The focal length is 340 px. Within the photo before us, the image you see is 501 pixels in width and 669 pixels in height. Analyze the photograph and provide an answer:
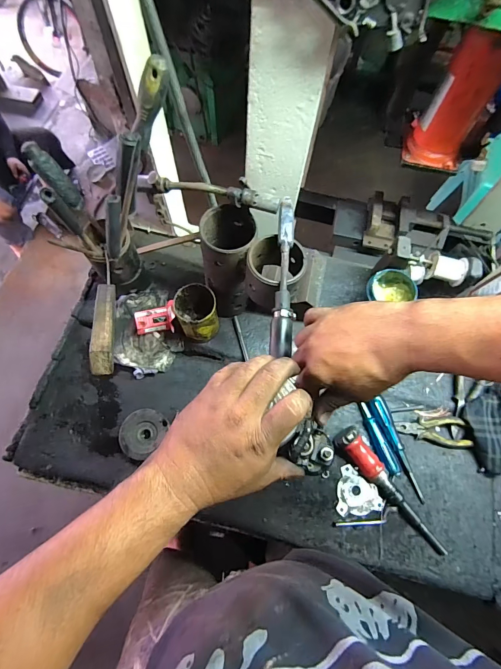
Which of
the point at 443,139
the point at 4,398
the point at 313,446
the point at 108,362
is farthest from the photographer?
the point at 4,398

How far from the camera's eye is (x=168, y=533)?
0.29 m

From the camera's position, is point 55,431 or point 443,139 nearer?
point 55,431

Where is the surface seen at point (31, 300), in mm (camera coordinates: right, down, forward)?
(-1075, -166, 1694)

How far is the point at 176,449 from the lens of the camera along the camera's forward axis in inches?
12.00

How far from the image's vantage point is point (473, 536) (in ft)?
1.94

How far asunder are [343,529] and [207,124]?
1997mm

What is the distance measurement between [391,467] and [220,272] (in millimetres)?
460

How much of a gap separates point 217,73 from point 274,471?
197.8cm

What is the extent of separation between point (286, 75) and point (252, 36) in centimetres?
7.5

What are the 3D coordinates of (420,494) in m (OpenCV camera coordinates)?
(0.305, 0.285, 0.608)

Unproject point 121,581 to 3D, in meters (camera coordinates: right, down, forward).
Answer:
(-0.100, 0.192, 0.268)

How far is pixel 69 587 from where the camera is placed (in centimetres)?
25.0

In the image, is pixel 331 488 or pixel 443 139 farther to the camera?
pixel 443 139

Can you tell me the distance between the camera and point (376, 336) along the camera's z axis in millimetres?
303

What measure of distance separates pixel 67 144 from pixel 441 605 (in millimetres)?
2963

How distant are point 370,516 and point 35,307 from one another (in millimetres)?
1735

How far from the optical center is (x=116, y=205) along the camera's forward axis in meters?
0.42

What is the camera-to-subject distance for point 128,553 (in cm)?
26.8

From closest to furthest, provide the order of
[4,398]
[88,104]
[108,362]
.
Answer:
[108,362]
[4,398]
[88,104]

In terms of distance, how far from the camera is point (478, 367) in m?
0.26

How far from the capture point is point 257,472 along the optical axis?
0.982ft

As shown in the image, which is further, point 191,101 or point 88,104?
point 88,104
